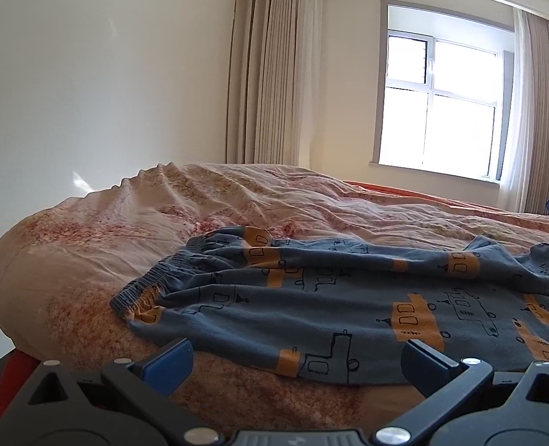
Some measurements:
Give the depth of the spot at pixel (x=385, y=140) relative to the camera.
approximately 3.048 meters
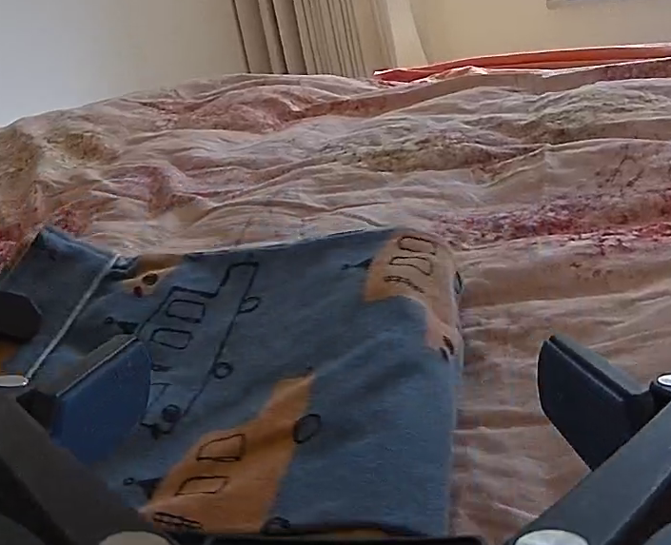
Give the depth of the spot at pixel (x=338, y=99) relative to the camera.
approximately 0.793 meters
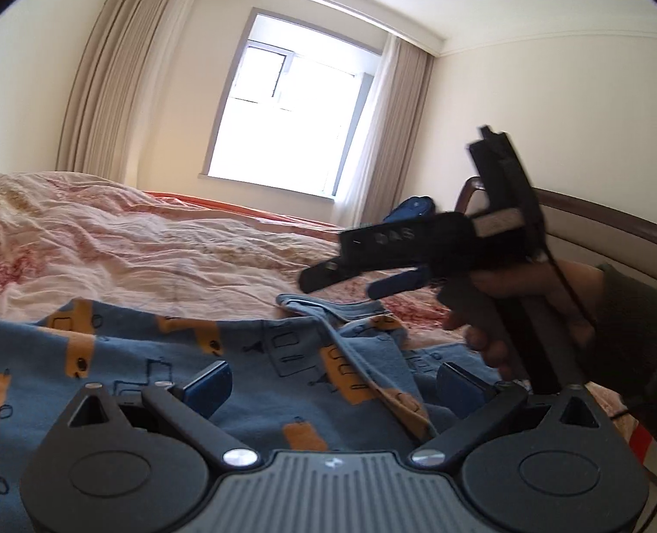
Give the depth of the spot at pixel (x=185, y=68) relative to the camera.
approximately 2.113 meters
